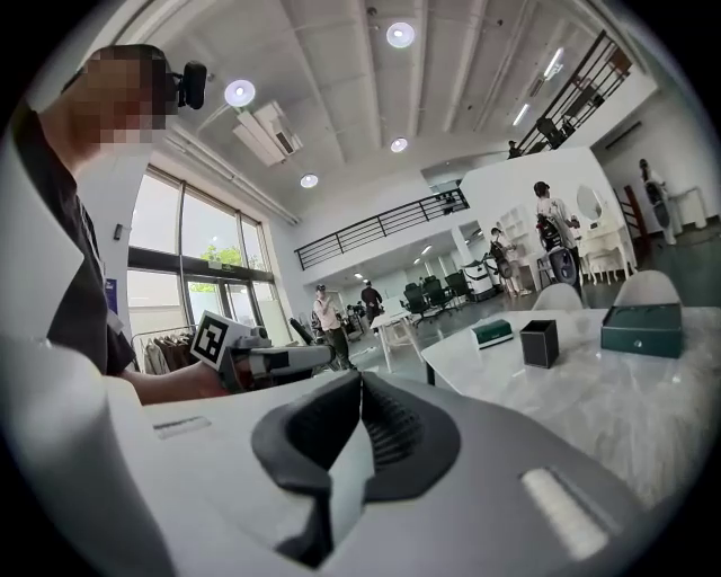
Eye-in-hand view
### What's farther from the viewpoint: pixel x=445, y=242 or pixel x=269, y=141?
Pixel x=445, y=242

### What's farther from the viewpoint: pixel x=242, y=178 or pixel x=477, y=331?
Pixel x=242, y=178

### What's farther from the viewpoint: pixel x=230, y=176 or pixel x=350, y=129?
Pixel x=350, y=129

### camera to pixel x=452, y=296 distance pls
441cm

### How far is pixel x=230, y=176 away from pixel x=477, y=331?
503cm

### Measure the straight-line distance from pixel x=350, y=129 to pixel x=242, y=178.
361cm

